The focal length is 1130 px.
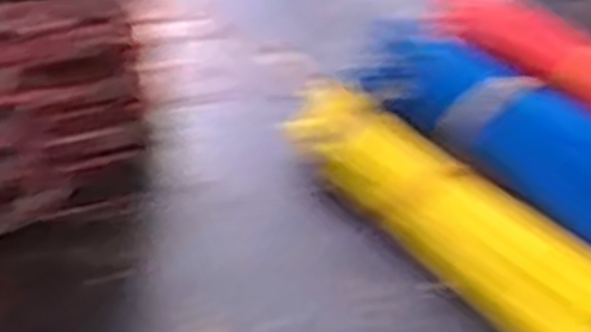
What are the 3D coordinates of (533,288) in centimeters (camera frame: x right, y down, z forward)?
(12.4, 6.4, 59.6)

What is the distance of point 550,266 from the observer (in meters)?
0.60

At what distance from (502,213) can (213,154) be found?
175 mm

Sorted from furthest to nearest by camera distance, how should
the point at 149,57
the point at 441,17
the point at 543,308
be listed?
the point at 441,17, the point at 149,57, the point at 543,308

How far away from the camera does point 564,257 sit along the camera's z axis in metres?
0.61

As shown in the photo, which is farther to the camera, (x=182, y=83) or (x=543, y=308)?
(x=182, y=83)

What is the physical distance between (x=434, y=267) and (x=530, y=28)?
0.672 feet

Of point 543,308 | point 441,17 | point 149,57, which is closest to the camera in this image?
point 543,308

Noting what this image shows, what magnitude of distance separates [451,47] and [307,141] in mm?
128

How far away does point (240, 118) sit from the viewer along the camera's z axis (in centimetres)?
67.9

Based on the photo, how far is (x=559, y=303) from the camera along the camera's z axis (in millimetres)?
591

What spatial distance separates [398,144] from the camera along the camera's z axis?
64.9 cm

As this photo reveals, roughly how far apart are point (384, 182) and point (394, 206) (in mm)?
15

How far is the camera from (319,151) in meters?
0.65

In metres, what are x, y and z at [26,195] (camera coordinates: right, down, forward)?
(-0.147, 0.016, 0.614)

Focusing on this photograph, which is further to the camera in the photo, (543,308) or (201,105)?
(201,105)

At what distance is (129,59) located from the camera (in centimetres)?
65.1

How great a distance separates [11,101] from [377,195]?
20.5cm

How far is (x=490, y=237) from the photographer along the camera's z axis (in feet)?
2.01

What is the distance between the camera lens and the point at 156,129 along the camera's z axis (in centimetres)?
67.8

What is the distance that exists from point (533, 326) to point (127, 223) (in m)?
0.23

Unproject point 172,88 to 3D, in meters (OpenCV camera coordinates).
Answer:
(-0.073, -0.046, 0.667)
